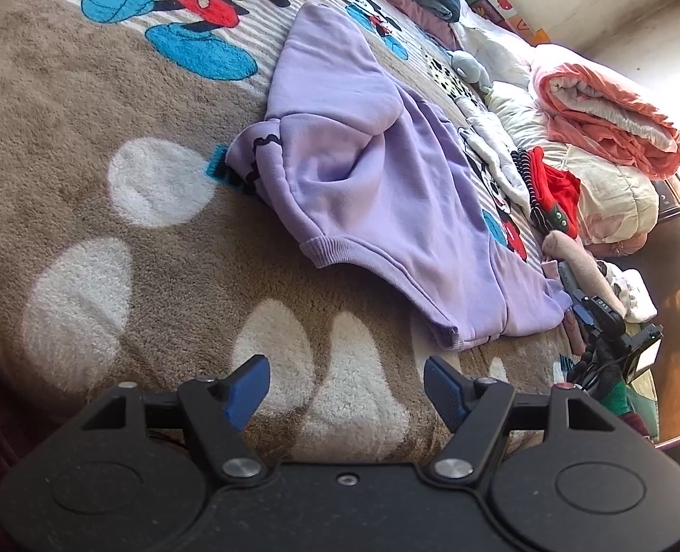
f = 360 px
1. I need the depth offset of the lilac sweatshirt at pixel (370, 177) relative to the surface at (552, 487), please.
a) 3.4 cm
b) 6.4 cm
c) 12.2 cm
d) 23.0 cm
d
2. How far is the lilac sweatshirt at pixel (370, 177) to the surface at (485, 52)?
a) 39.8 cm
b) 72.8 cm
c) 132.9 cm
c
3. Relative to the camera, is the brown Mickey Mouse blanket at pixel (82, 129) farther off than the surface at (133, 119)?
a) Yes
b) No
b
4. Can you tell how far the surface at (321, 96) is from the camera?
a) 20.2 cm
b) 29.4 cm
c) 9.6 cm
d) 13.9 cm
b
